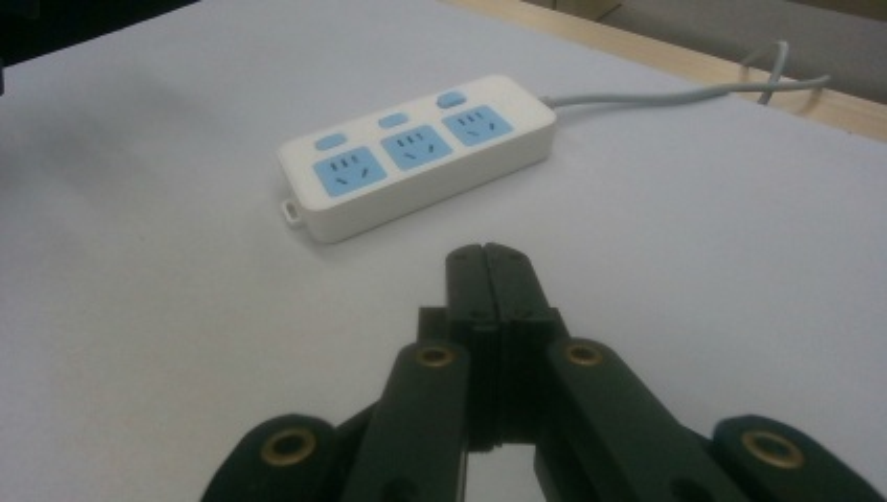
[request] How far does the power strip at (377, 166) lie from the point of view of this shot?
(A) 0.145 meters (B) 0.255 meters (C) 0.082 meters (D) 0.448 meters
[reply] B
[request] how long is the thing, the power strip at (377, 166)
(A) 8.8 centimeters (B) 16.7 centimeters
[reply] B
